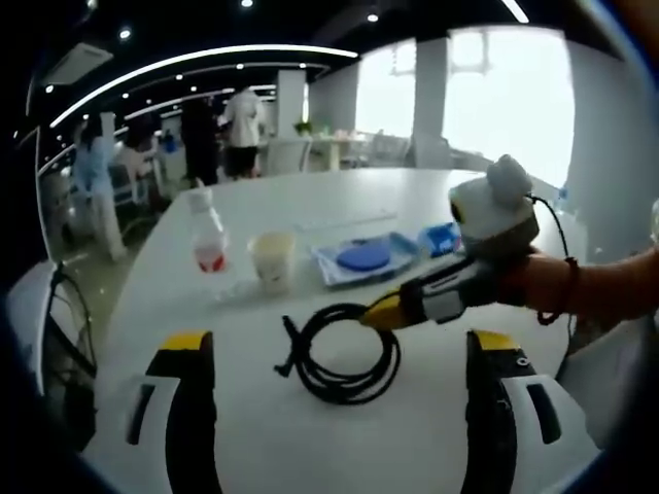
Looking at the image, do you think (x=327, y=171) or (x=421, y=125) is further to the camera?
(x=421, y=125)

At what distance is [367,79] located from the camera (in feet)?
11.342

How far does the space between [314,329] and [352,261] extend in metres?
0.211

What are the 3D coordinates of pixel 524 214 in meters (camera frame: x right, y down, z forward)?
(0.142, -0.020, 0.121)

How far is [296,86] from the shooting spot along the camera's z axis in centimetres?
448.8

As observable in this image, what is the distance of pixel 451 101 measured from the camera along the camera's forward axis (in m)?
2.099

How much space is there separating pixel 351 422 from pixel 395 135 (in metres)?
3.022

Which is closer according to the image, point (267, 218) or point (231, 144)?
point (267, 218)

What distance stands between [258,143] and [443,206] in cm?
228.2

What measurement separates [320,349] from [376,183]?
0.791 metres

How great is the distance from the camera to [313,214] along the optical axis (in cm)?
60.1

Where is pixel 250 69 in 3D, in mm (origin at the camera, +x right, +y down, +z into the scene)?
(-2151, -4209, 3793)

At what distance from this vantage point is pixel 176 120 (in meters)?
3.542

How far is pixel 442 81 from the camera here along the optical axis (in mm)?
2091

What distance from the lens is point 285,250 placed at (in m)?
0.300

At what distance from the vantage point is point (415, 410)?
174 mm

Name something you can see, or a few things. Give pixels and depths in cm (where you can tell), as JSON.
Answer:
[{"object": "paper cup", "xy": [273, 259], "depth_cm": 29.0}, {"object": "wipes pack", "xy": [359, 255], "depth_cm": 41.3}, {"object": "small blue packet", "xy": [443, 237], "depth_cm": 47.6}, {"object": "coiled black cable", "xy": [345, 356]}, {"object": "water bottle", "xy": [209, 242]}, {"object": "white table", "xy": [257, 422]}]

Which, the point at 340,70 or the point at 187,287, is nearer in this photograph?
the point at 187,287
